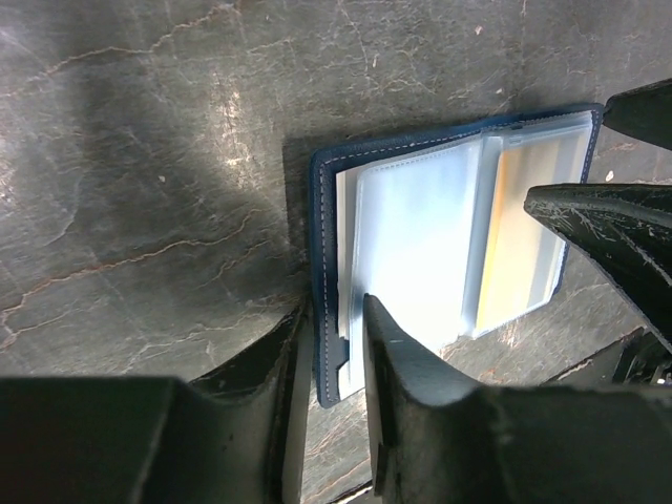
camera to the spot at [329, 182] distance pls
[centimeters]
About 12.9 centimeters

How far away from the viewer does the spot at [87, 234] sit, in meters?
About 0.105 meters

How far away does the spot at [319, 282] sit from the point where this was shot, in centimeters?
About 14.4 centimeters

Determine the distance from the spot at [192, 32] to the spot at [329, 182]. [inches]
About 2.1 inches

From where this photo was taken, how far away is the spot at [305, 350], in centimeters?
About 9.4 centimeters

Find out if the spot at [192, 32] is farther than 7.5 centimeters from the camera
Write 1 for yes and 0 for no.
1

